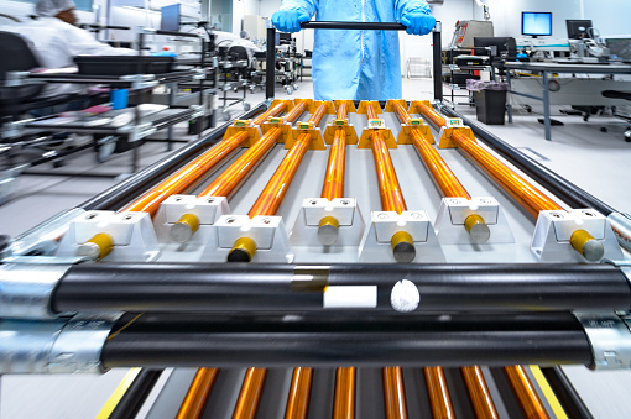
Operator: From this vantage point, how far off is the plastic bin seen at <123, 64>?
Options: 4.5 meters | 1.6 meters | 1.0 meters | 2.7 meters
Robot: 2.7 meters
